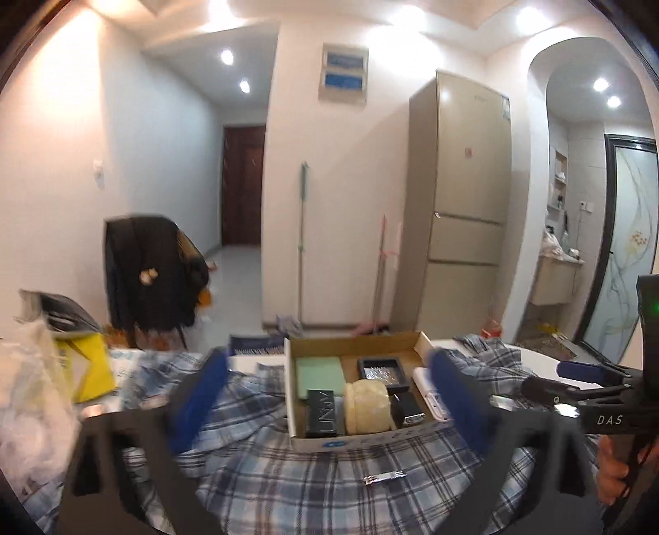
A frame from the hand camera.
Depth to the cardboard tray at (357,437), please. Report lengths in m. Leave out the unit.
0.23

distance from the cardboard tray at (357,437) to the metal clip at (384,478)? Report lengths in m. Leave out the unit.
0.06

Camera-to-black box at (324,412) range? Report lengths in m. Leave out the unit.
0.26

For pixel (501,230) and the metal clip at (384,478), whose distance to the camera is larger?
pixel (501,230)

